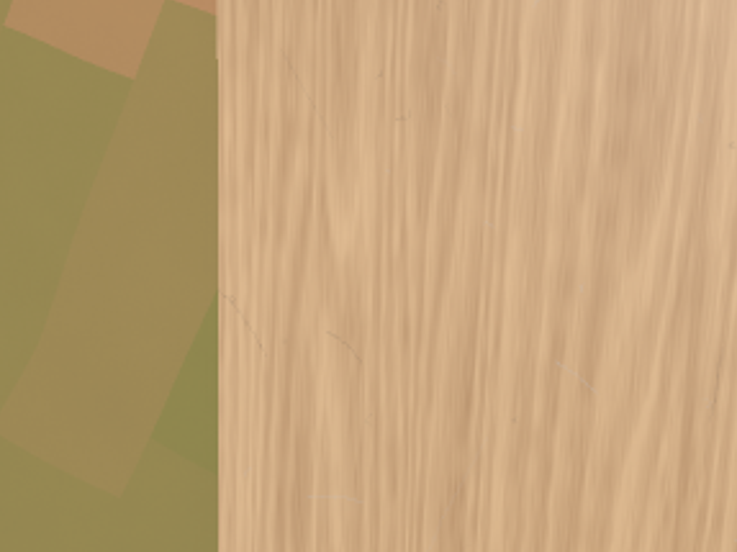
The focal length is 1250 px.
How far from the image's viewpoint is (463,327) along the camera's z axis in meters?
0.225

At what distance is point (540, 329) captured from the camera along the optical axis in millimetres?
223

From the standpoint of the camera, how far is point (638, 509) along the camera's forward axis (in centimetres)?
22.8

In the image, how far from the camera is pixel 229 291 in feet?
0.763
